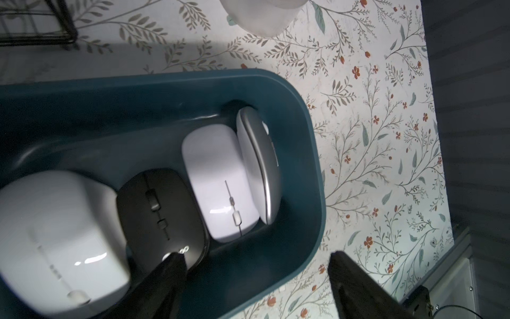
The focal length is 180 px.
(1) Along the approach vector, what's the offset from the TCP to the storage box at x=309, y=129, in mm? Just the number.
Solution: 89
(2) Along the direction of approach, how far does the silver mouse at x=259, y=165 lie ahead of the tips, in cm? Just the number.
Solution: 7.4
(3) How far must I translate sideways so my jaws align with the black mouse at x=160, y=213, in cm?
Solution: left by 7.6
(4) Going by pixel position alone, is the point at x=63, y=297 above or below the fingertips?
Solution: Below.
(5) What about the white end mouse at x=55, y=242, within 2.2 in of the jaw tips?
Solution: No.
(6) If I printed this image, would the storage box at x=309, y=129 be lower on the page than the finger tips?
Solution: No.
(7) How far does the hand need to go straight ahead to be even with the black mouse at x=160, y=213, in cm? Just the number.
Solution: 4.8
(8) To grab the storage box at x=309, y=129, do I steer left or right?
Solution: right
